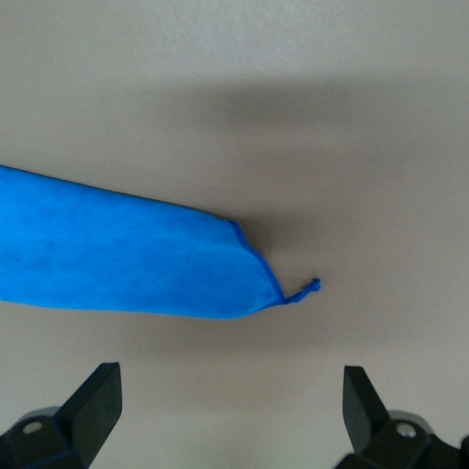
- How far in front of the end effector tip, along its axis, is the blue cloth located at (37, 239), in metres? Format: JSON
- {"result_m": 0.161}
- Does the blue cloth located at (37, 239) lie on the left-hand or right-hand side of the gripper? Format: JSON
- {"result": "left"}
